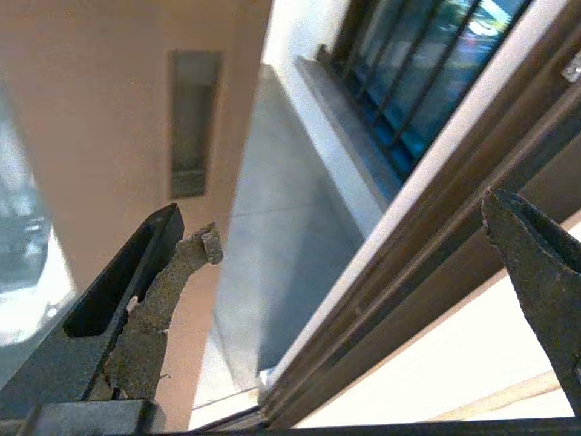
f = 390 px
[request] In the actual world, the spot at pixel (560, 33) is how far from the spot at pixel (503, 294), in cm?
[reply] 22.9 cm
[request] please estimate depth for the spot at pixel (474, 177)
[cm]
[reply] 33.4 cm
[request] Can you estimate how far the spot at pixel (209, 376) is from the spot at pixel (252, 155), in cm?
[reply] 84.1 cm
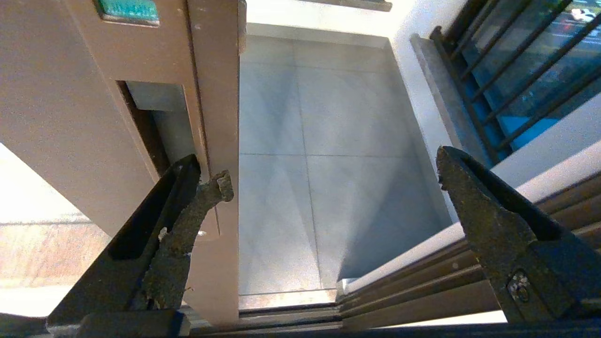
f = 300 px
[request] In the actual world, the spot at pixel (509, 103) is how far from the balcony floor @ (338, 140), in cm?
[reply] 67.7 cm
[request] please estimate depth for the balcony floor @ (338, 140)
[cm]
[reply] 143.0 cm
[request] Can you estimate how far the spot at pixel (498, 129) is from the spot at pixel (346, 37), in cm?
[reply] 95.5 cm
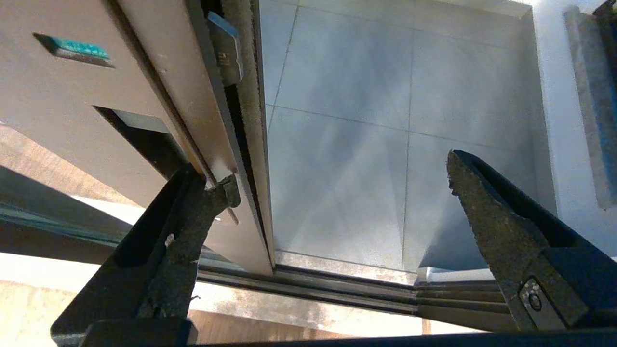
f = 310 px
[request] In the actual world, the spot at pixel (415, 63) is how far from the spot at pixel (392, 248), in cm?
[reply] 83.1 cm
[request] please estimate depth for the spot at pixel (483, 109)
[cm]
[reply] 136.6 cm
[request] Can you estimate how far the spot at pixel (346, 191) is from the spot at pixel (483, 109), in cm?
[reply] 72.5 cm
